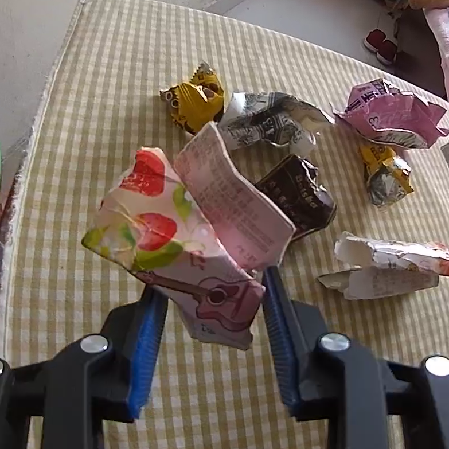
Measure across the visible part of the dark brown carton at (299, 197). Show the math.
Physical span ~ 5.2 cm
Edge pixels: (277, 164), (321, 229)
Span in pixels = sqrt((321 - 277)**2 + (229 - 164)**2) = 78 px
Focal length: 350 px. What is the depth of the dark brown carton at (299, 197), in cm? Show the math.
Distance = focal length * physical span / span in pixels = 350 * 5.2 / 78 = 23.3 cm
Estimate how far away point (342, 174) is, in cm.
29.1
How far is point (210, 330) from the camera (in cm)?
10.6
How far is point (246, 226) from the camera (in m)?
0.117
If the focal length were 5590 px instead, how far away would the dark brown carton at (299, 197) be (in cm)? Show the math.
Distance = focal length * physical span / span in pixels = 5590 * 5.2 / 78 = 372.7 cm
